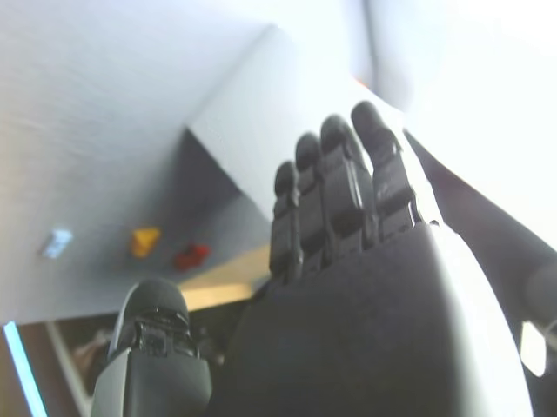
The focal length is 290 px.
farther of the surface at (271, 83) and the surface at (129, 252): The surface at (129, 252)
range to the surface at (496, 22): 11.3 inches
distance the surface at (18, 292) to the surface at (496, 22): 23.9 inches
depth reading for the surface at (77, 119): 9.4 inches
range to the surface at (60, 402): 20.5 inches
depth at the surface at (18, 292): 13.0 inches
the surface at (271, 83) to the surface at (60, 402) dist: 26.7 inches
